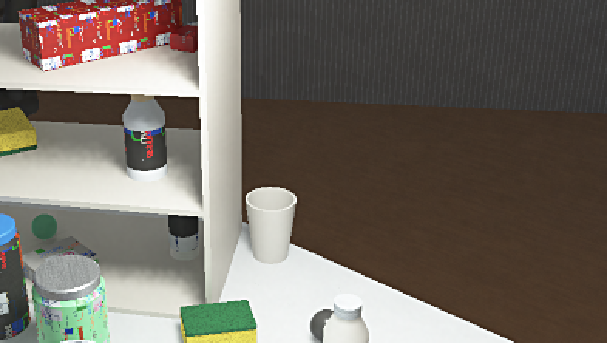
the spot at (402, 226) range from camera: 2.6m
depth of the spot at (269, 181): 2.8m
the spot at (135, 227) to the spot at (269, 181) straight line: 1.5m
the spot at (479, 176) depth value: 2.9m
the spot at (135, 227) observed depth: 1.3m
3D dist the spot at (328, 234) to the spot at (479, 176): 0.6m
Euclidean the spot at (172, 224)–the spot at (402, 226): 1.5m
